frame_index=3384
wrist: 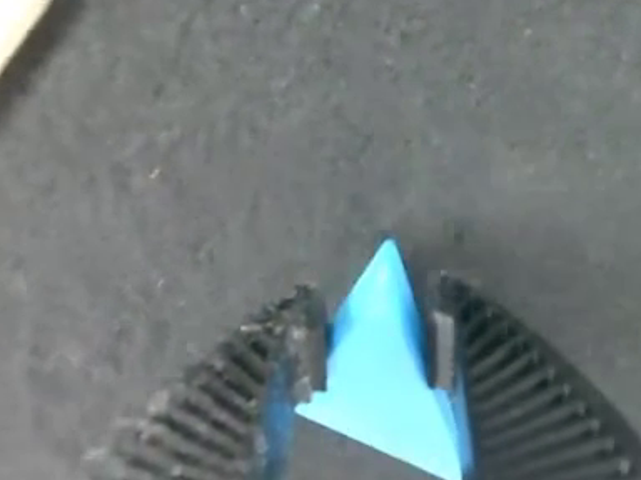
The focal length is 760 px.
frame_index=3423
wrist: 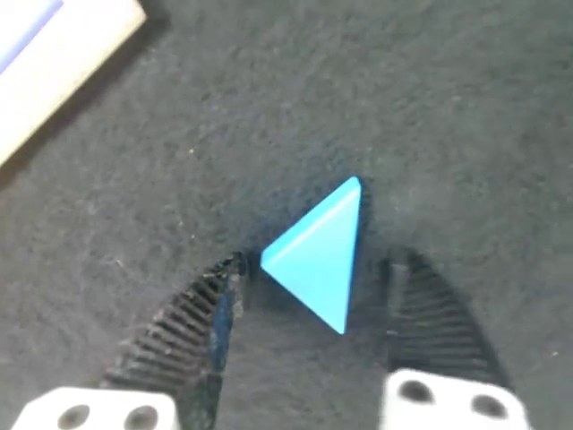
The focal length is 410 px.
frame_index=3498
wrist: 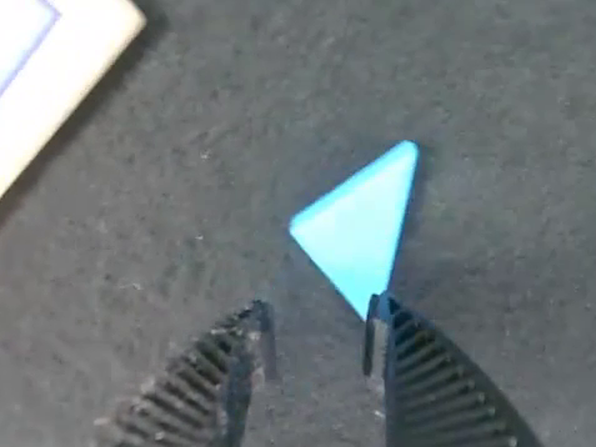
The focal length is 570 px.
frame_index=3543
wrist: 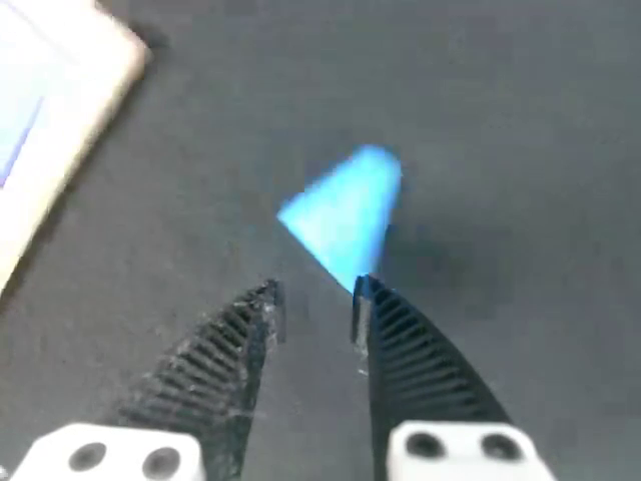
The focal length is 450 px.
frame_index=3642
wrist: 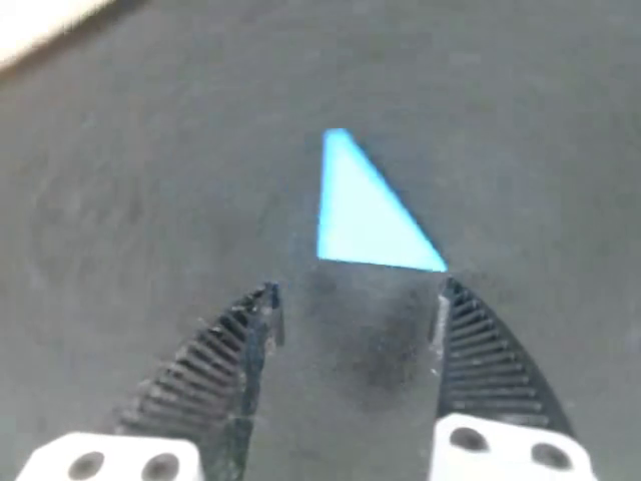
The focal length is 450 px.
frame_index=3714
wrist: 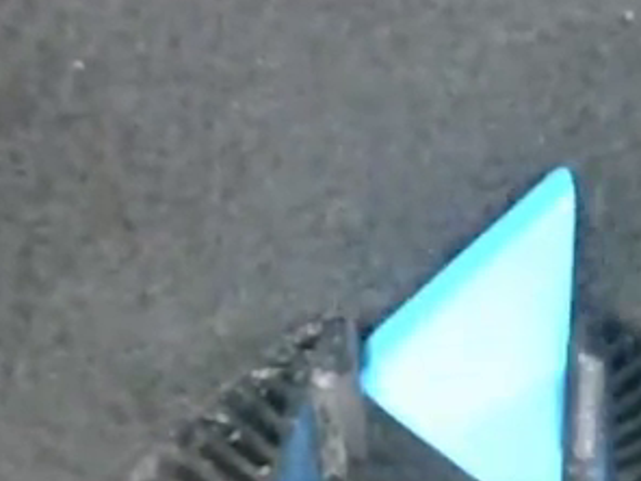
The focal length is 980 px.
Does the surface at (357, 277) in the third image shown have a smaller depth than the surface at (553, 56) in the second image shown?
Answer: no
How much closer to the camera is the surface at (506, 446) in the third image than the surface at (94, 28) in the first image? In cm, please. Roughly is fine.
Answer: 4 centimetres
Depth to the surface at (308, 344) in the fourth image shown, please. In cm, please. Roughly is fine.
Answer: 17 centimetres
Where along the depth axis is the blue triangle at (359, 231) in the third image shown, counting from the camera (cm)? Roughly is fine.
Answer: 14 centimetres
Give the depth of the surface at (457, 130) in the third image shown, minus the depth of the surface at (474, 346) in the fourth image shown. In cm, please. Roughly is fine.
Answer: -4 centimetres
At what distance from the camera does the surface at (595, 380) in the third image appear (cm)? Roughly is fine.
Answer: 16 centimetres
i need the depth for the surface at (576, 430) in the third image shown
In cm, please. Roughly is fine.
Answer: 17 centimetres
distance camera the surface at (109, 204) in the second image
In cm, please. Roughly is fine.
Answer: 11 centimetres
